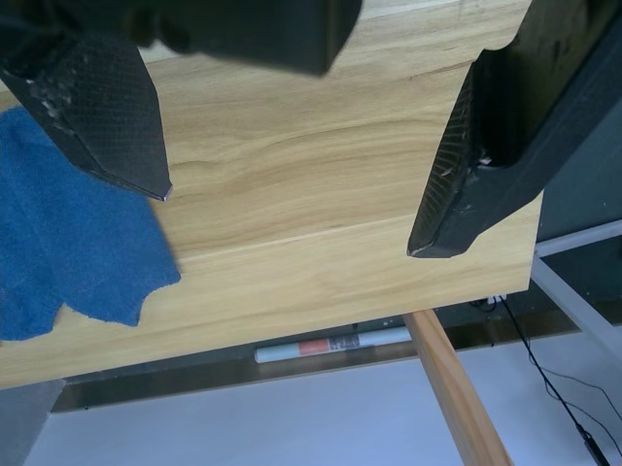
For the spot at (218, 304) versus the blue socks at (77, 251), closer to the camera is the blue socks at (77, 251).
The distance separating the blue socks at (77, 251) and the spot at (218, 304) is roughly 11 cm.
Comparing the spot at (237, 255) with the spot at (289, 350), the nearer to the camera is the spot at (237, 255).
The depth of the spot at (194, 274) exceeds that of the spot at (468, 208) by 23 cm.
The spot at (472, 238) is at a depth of 8 cm.
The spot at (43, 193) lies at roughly 24 cm from the camera.
